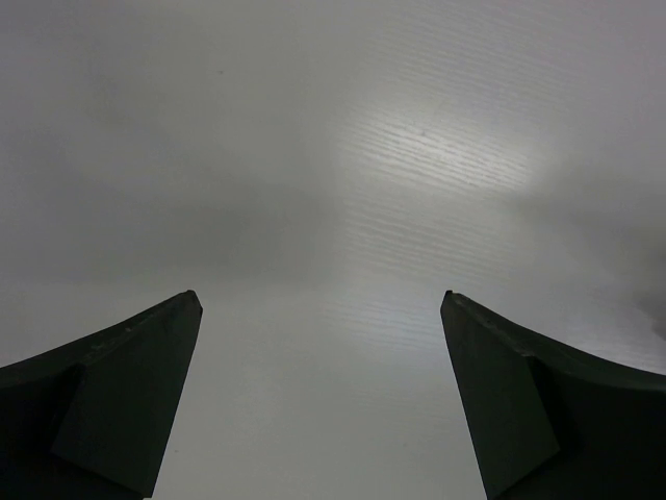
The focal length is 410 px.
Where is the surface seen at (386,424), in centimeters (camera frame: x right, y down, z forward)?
(3.7, 13.0, 30.3)

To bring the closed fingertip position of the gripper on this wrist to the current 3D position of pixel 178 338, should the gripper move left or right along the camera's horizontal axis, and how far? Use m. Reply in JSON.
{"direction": "left", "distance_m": 0.045}

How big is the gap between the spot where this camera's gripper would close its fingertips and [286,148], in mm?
114

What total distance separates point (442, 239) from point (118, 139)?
19.7 cm

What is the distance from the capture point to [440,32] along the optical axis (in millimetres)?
221

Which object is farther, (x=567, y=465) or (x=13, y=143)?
(x=13, y=143)

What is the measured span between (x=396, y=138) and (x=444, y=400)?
194 mm

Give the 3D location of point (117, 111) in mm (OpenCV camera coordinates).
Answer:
(-117, -73, 214)

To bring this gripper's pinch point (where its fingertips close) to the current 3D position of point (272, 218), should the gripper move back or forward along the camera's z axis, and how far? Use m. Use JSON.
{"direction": "forward", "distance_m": 0.093}

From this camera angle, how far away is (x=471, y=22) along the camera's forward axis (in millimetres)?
221

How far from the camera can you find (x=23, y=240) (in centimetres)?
22.9

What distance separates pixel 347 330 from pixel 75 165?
0.19m

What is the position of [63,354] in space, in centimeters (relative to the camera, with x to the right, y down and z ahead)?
(-6.0, 2.3, 8.9)

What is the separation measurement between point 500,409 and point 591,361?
0.087 feet

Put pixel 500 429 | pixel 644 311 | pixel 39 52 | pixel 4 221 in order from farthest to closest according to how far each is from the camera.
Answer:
pixel 644 311 > pixel 4 221 > pixel 39 52 > pixel 500 429

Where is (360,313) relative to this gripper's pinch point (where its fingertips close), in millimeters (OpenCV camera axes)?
(22, 23, 121)

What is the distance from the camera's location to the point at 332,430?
299mm

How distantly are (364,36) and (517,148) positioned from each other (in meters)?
0.11

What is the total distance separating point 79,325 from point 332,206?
17.2 cm

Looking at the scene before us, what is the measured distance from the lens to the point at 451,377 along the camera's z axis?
0.971 ft

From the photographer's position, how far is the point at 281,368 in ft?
0.91

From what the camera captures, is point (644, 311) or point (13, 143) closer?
point (13, 143)

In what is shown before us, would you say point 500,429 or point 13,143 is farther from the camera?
point 13,143

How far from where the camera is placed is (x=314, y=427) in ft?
0.97

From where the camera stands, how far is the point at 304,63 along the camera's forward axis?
218 mm

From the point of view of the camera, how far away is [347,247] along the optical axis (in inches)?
10.00

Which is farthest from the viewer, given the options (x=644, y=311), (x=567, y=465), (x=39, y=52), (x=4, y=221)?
(x=644, y=311)
